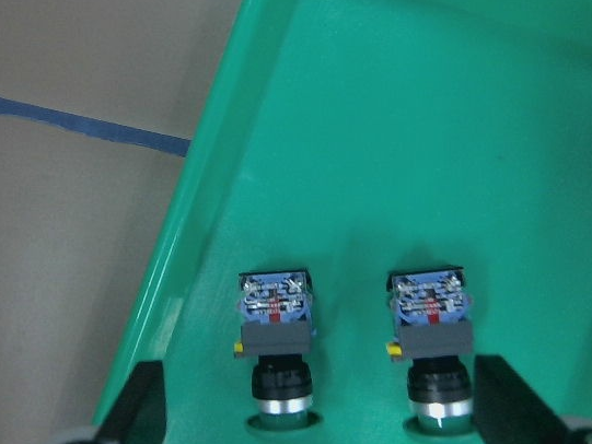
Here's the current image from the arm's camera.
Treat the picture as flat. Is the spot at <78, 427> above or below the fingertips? Below.
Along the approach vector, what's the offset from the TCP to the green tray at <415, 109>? 114mm.
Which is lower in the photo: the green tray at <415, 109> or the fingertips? The fingertips.
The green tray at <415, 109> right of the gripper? Yes.
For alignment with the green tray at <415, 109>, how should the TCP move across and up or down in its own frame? 59mm to the right and 85mm up.
